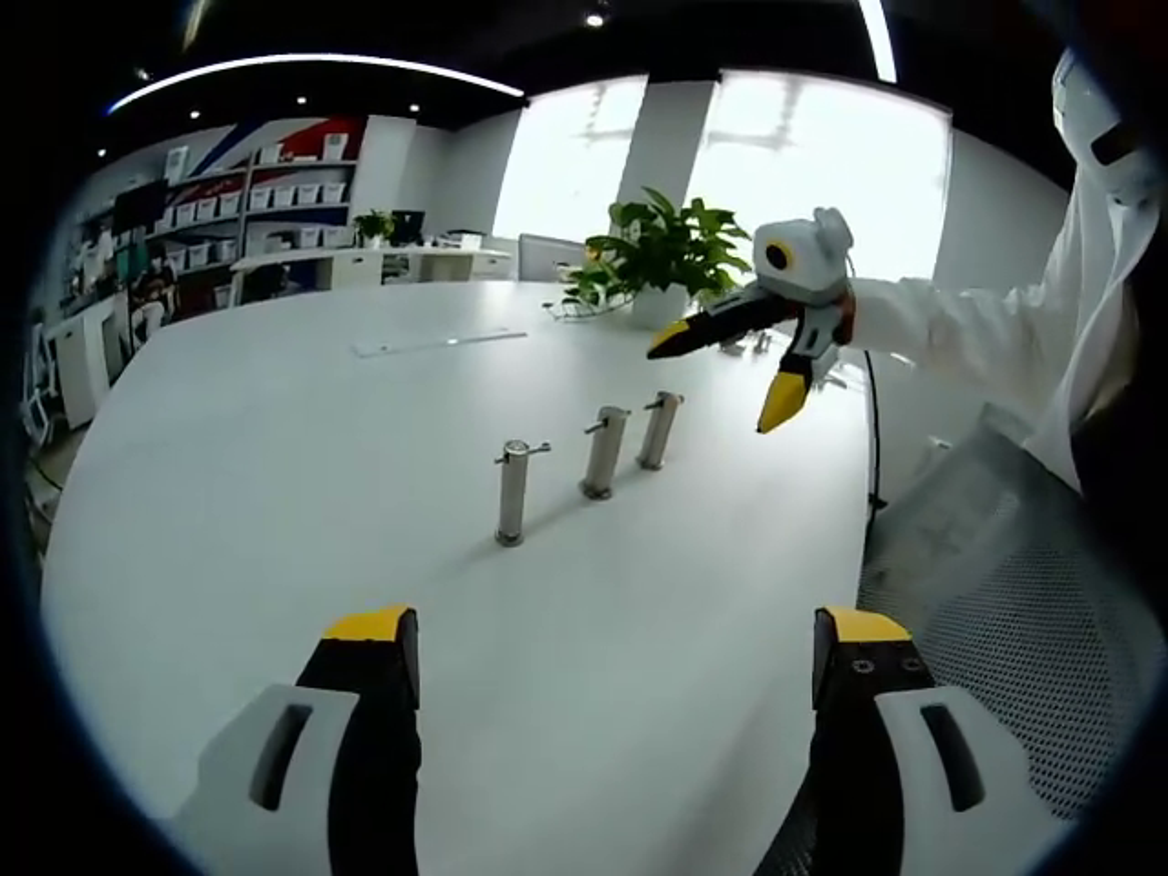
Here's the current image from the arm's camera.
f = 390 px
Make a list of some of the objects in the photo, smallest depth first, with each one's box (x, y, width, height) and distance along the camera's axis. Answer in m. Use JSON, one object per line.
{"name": "metal cylinder", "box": [495, 440, 56, 106], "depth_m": 0.193}
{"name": "metal cylinder", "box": [580, 405, 50, 95], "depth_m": 0.255}
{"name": "metal cylinder", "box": [637, 391, 47, 80], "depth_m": 0.306}
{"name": "green potted plant", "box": [564, 188, 186, 142], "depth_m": 0.815}
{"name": "green potted plant", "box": [354, 210, 40, 38], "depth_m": 2.343}
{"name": "computer monitor", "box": [391, 210, 34, 36], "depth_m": 2.845}
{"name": "white storage bin", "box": [323, 182, 24, 22], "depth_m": 3.028}
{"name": "white desk", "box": [230, 246, 281, 61], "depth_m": 3.152}
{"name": "white storage bin", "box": [321, 226, 29, 22], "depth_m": 3.275}

